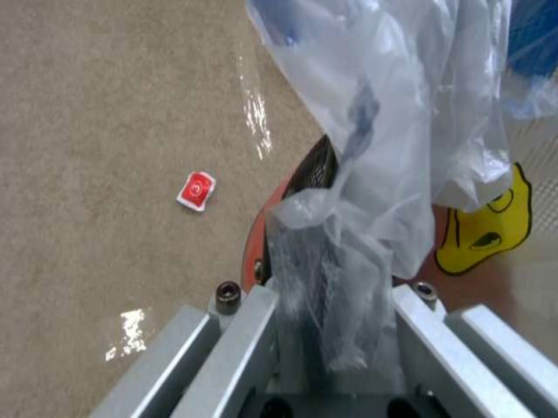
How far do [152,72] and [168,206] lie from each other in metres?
0.20

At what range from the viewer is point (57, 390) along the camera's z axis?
1.153ft

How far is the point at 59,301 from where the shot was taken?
0.38 metres

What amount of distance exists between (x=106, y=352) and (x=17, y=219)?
19.2 cm

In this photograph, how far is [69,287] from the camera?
0.39 metres

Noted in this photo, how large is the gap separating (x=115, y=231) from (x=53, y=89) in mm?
219

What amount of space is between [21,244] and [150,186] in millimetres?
175

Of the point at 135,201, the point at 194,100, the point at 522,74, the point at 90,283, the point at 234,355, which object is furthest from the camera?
the point at 194,100

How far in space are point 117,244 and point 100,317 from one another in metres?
0.08

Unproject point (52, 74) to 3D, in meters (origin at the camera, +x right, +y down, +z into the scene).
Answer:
(-0.377, -0.170, 0.470)

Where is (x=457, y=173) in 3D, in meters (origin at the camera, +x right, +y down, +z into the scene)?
(0.085, -0.013, 0.135)

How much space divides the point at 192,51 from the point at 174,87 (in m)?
0.07

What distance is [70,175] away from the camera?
1.409 ft

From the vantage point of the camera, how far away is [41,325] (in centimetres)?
36.7

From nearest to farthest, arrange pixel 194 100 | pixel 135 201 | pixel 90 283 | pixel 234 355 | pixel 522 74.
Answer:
1. pixel 234 355
2. pixel 522 74
3. pixel 90 283
4. pixel 135 201
5. pixel 194 100

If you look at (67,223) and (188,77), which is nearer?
(67,223)

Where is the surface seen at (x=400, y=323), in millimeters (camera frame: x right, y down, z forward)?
(34, 24, 81)

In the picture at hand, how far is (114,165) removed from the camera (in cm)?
45.0

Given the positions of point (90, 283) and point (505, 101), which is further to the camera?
point (90, 283)

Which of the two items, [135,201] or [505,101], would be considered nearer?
[505,101]

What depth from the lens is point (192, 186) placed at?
45.9 centimetres

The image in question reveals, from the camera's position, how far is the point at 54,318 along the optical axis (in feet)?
1.22

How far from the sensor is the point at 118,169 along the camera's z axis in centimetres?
44.9
